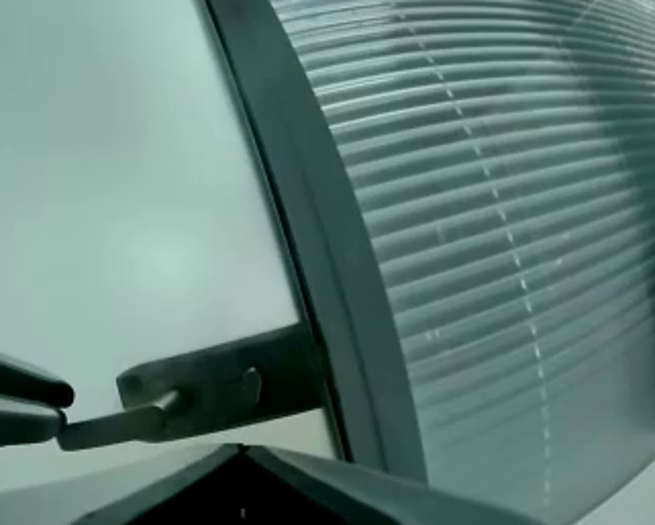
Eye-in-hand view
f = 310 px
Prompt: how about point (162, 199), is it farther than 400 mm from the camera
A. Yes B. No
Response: B. No

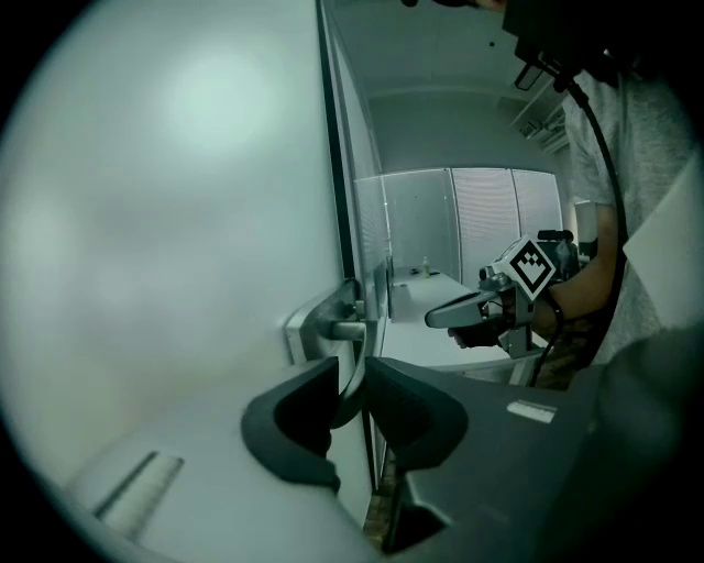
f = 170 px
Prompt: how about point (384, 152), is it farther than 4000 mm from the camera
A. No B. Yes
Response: A. No

